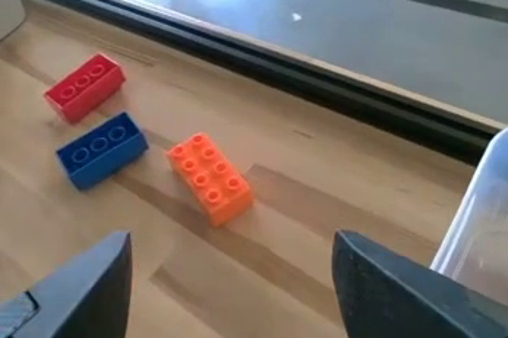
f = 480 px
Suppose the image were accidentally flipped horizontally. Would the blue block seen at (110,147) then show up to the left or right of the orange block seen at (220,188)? right
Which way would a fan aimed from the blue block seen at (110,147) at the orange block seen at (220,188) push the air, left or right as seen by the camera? right
